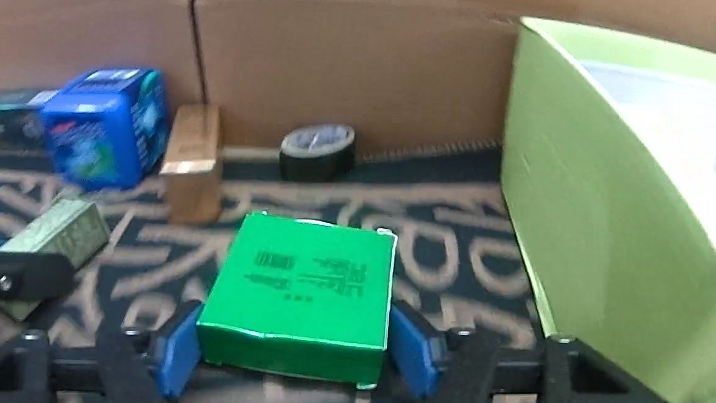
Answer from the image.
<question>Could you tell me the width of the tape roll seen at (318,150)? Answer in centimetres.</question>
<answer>4.1 cm</answer>
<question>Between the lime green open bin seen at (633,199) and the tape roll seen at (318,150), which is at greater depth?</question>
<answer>the tape roll</answer>
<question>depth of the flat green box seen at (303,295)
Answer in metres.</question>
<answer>0.131 m</answer>
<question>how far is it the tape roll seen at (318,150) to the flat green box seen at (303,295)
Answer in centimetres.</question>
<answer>12.4 cm</answer>
